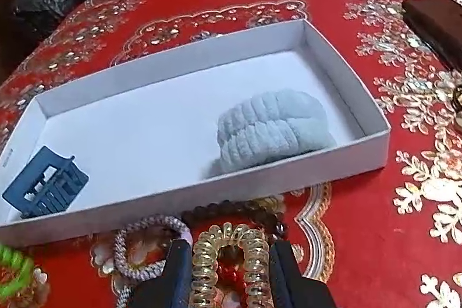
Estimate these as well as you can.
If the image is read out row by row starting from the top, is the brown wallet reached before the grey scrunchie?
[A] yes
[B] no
A
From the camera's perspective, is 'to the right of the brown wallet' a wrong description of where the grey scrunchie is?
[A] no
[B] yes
B
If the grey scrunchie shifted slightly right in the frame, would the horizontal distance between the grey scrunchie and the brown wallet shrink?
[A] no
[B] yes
B
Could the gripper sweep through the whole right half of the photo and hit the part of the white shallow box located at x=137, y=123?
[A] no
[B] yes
A
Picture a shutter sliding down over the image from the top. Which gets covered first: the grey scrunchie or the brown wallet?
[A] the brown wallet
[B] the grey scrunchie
A
